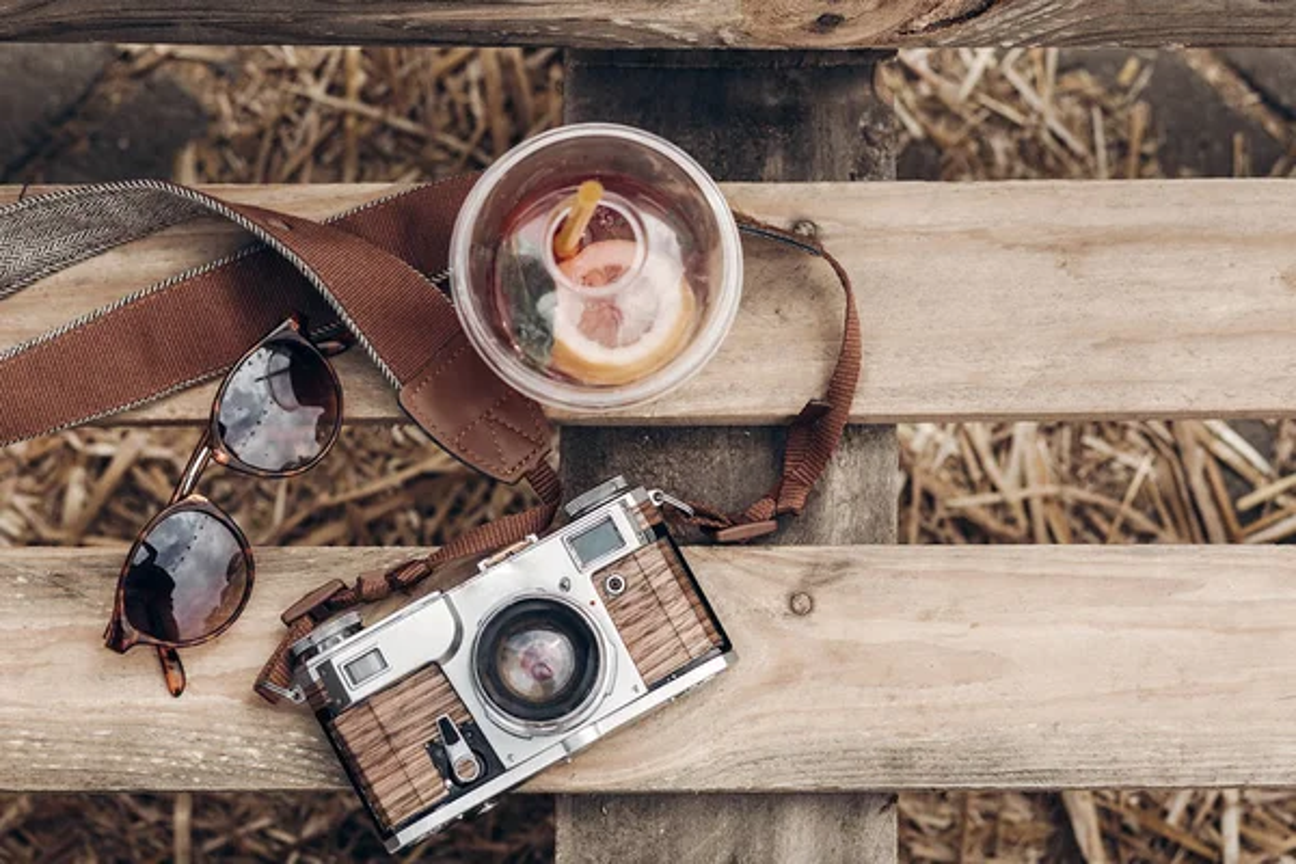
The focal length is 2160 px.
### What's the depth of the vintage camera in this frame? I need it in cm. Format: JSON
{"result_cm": 75.6}

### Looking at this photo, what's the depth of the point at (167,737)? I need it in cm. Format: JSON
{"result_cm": 76.6}

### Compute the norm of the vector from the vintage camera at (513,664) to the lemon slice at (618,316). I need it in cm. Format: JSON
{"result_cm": 12.9}

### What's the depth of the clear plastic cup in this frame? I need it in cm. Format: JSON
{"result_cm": 73.4}

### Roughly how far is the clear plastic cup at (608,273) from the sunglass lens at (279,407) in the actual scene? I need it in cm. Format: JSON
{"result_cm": 14.1}

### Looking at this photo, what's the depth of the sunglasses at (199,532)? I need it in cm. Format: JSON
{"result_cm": 79.4}

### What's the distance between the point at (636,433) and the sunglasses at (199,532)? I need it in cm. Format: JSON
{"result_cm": 16.5}

